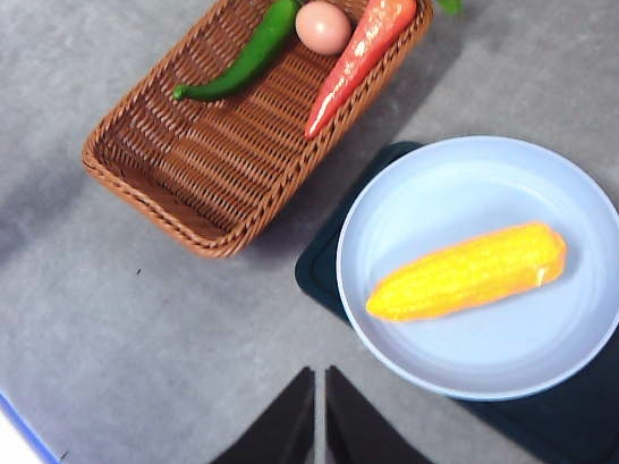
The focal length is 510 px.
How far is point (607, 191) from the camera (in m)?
0.393
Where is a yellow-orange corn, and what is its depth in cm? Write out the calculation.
Pixel: (467, 272)
Edges: (366, 305), (566, 245)
Size in the image = √((566 - 366)² + (305 - 245)²) = 209 px
True size ≈ 13.8 cm
Distance = focal length × true size / size in the image = 510 × 13.8 / 209 = 33.7 cm
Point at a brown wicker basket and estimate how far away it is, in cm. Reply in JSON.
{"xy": [191, 158], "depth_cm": 48.0}
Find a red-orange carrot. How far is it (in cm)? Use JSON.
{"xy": [361, 56], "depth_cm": 41.9}
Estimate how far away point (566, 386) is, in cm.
34.3
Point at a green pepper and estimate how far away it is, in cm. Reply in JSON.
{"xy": [259, 56], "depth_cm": 48.4}
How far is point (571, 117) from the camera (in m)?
0.425
